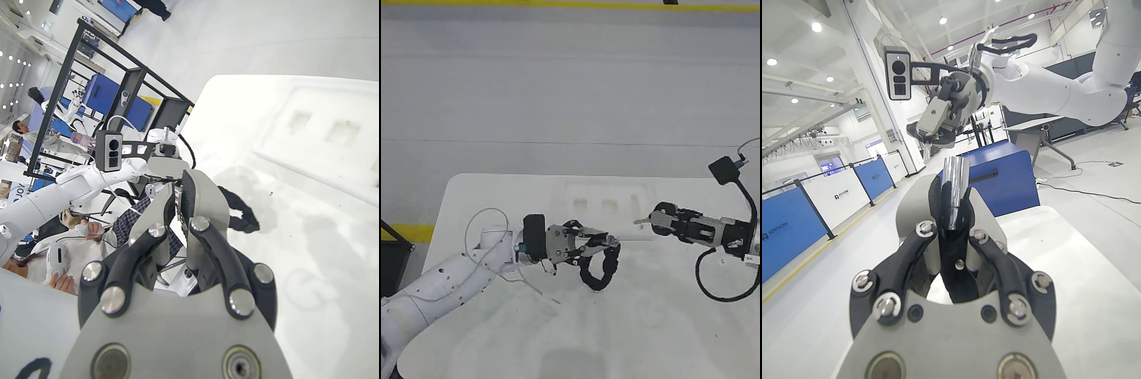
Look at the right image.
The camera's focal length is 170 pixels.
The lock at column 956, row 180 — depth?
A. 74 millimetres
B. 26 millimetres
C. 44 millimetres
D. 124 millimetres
D. 124 millimetres
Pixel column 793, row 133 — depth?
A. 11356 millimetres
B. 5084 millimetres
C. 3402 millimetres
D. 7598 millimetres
B. 5084 millimetres
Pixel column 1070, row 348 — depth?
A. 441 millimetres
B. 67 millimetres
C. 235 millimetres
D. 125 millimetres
C. 235 millimetres
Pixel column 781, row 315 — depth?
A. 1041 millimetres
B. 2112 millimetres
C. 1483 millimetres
C. 1483 millimetres
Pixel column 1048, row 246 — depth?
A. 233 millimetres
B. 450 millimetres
B. 450 millimetres
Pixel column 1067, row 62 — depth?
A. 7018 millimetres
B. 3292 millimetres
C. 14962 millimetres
B. 3292 millimetres
